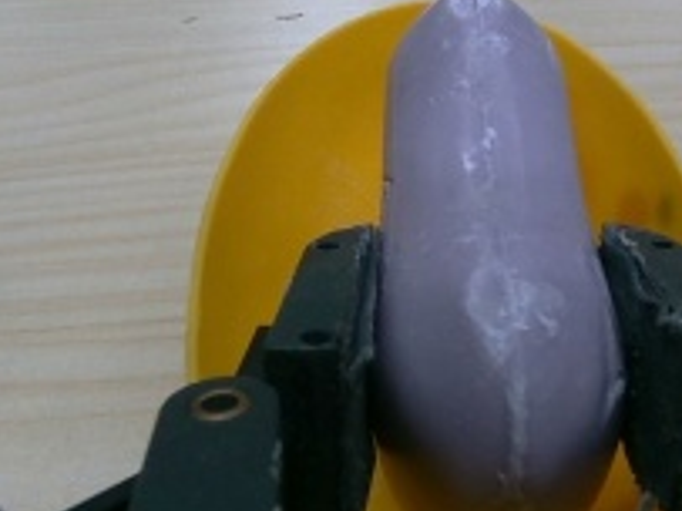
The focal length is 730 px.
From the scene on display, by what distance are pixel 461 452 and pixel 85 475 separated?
99 mm

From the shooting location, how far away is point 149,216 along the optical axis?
0.196 m

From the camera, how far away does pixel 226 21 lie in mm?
253

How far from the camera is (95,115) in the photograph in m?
0.222

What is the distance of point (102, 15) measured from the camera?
258mm

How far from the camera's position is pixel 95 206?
19.9 cm

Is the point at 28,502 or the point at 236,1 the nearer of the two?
the point at 28,502

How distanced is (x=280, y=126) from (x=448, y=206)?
0.246ft

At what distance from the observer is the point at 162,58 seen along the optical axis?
0.240 m

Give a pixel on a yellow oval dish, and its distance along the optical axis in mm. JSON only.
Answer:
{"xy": [273, 216], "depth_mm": 160}

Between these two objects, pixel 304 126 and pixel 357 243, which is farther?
pixel 304 126

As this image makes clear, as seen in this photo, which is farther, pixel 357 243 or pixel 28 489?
pixel 28 489

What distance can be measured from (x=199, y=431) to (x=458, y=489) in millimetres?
29

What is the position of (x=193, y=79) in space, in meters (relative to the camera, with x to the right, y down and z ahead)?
(-0.045, -0.055, 0.233)

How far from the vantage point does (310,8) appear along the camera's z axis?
25.6 centimetres

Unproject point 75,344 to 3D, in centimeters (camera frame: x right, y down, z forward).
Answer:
(-5.8, 2.0, 17.1)

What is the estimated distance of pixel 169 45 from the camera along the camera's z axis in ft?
0.804

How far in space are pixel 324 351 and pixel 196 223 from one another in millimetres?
127
